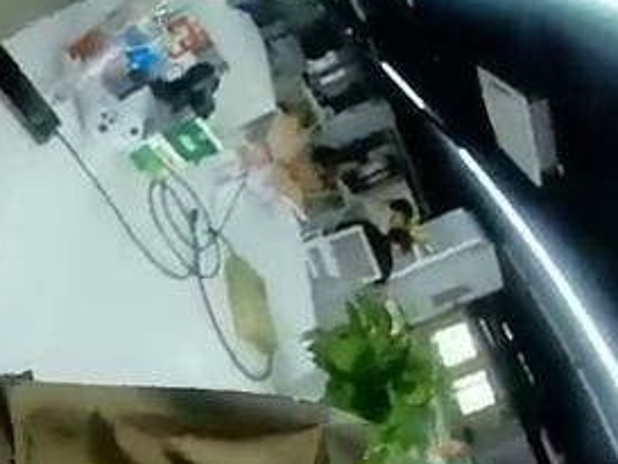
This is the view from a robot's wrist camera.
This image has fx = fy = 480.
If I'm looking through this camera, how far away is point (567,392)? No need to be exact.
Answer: approximately 4.9 m
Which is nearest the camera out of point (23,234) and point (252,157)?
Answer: point (23,234)
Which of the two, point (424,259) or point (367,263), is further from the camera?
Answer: point (424,259)
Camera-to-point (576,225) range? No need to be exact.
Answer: approximately 3.8 m
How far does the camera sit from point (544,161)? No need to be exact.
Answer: approximately 3.8 m
